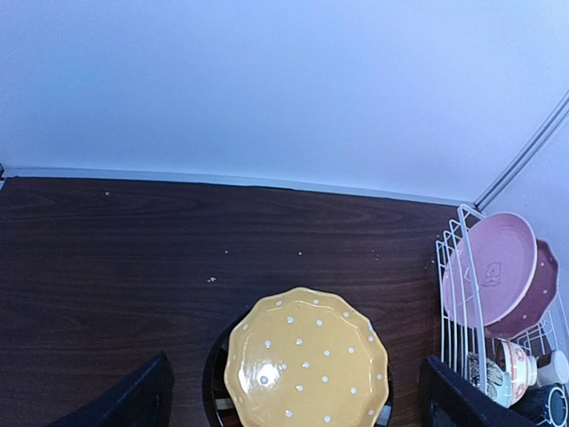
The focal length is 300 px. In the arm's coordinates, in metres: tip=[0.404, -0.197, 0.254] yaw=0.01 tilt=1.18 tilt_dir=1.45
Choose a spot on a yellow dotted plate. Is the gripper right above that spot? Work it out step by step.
Yellow dotted plate: pixel (307, 365)
Going straight down, the gripper lands at: (224, 418)
Error right in the picture ≈ 0.086 m
Error up in the picture ≈ 0.066 m
Picture right, in the arm's axes = (cos(yaw), sin(yaw)) = (cos(0.01), sin(0.01)) = (1.000, 0.010)
Picture up, in the arm's axes = (-sin(yaw), cos(yaw)) = (-0.010, 1.000)
Move = error right × picture right + error up × picture up = 0.086 × (1.000, 0.010) + 0.066 × (-0.010, 1.000) = (0.085, 0.067) m
Target = tip + move = (0.404, -0.197) + (0.085, 0.067) = (0.489, -0.130) m
Length of the move = √(0.085² + 0.067²) = 0.108 m
Lined up (within 0.02 m)? 0.108 ≥ 0.02, so no
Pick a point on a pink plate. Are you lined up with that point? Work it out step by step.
Pink plate: pixel (502, 237)
Going straight down, the gripper lands at: (224, 418)
Error right in the picture ≈ 0.371 m
Error up in the picture ≈ 0.222 m
Picture right, in the arm's axes = (cos(yaw), sin(yaw)) = (cos(0.01), sin(0.01)) = (1.000, 0.010)
Picture up, in the arm's axes = (-sin(yaw), cos(yaw)) = (-0.010, 1.000)
Move = error right × picture right + error up × picture up = 0.371 × (1.000, 0.010) + 0.222 × (-0.010, 1.000) = (0.369, 0.226) m
Target = tip + move = (0.404, -0.197) + (0.369, 0.226) = (0.773, 0.029) m
Length of the move = √(0.369² + 0.226²) = 0.433 m
Lined up (within 0.02 m)? 0.433 ≥ 0.02, so no
